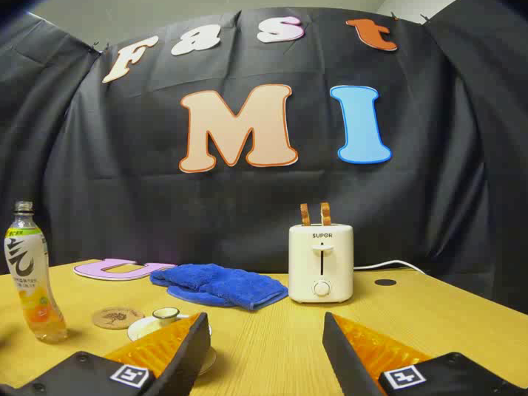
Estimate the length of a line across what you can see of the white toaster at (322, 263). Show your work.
Physical size ≈ 13.0 cm
Endpoints: (288, 263), (353, 263)
Size in the image = 353 - 288 = 65 px
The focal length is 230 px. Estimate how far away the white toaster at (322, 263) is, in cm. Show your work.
Depth = focal length · physical size / size in the image = 230 · 13.0 / 65 = 46.0 cm
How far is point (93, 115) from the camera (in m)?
0.83
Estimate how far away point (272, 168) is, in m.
0.74
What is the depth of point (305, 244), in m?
0.45
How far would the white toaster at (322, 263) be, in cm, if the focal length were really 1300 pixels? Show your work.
Depth = focal length · physical size / size in the image = 1300 · 13.0 / 65 = 260.0 cm
